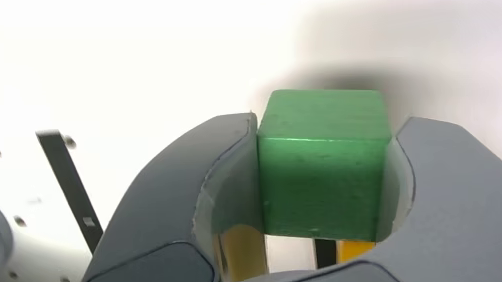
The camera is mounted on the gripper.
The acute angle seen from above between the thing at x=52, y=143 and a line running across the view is 79 deg.
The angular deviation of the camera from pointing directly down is 27 deg.
